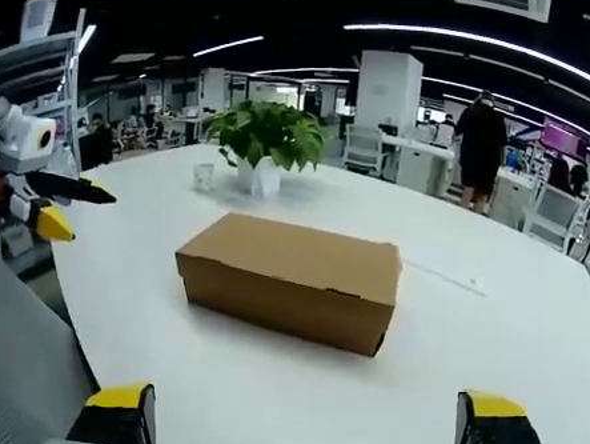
Say the depth of the potted green plant at [264, 143].
777mm
Can you tell how far the big white round table at [492, 356] is from the camera?
315mm
The point at [297, 344] or the point at [346, 158]: which one is nearer the camera?
the point at [297, 344]
